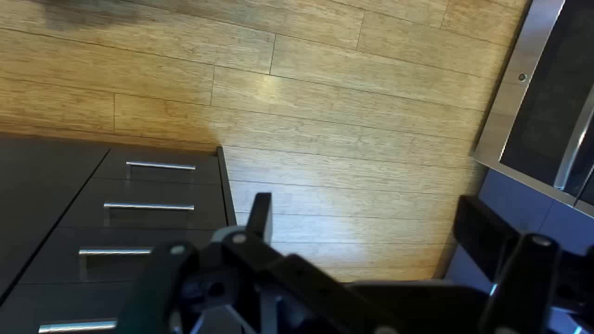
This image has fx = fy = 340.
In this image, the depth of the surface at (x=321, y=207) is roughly 1.50m.
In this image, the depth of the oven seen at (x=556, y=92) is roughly 1.35m.
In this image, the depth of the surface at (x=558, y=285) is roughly 0.11m.
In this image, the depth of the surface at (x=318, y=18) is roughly 1.17m.
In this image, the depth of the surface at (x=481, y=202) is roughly 0.14m.
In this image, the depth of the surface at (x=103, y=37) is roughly 1.02m.
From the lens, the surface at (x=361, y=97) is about 1.34m away.
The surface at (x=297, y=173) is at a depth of 1.39m.
